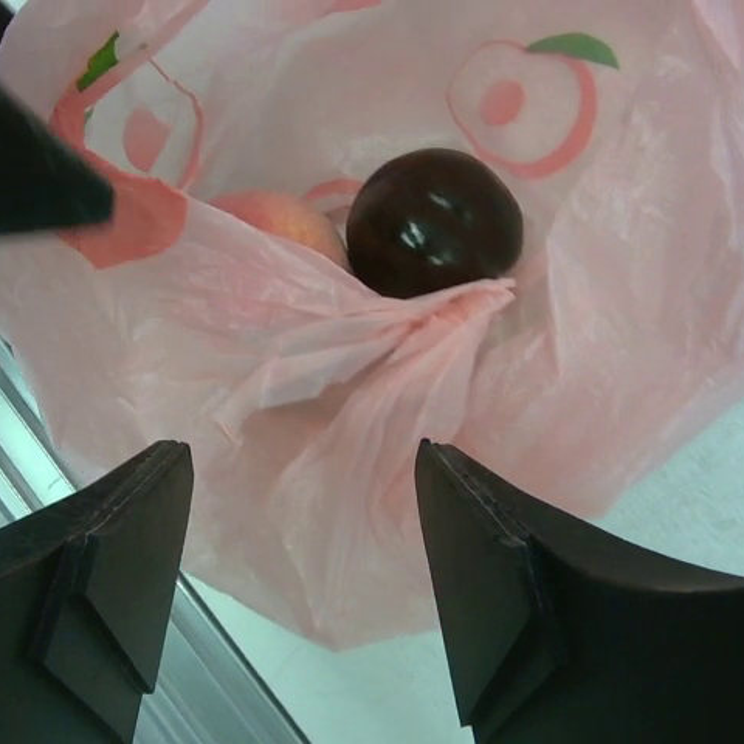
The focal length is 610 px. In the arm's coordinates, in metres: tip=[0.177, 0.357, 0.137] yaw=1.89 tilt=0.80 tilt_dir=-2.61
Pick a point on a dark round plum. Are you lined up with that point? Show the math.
Dark round plum: pixel (436, 223)
Spot straight below the gripper: (328, 412)
Gap right in the picture ≈ 0.033 m
Gap up in the picture ≈ 0.065 m
Picture right, in the arm's axes = (cos(yaw), sin(yaw)) = (cos(1.89), sin(1.89)) = (-0.314, 0.949)
Picture up, in the arm's axes = (-sin(yaw), cos(yaw)) = (-0.949, -0.314)
Move = gap right · picture right + gap up · picture up = 0.033 · (-0.314, 0.949) + 0.065 · (-0.949, -0.314) = (-0.072, 0.011) m
Target = tip + move = (0.177, 0.357) + (-0.072, 0.011) = (0.105, 0.368) m
Length of the move = √((-0.072)² + 0.011²) = 0.073 m
Lined up (within 0.02 m)? 0.073 ≥ 0.02, so no
